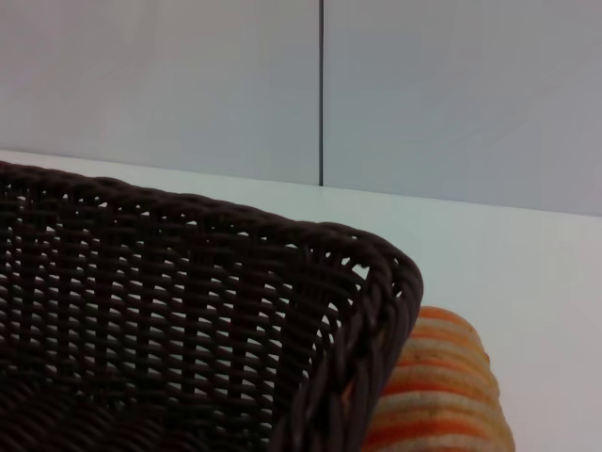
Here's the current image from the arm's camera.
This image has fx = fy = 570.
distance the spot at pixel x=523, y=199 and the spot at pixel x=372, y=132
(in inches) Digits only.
5.1
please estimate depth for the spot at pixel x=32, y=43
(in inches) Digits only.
21.2
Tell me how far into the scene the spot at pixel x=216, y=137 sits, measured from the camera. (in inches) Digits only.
20.2
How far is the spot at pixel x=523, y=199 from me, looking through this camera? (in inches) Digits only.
17.9
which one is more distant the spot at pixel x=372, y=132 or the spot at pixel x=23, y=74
spot at pixel x=23, y=74
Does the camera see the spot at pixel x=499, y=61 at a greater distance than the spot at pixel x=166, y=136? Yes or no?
No
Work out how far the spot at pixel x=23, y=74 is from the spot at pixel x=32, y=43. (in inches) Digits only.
1.4
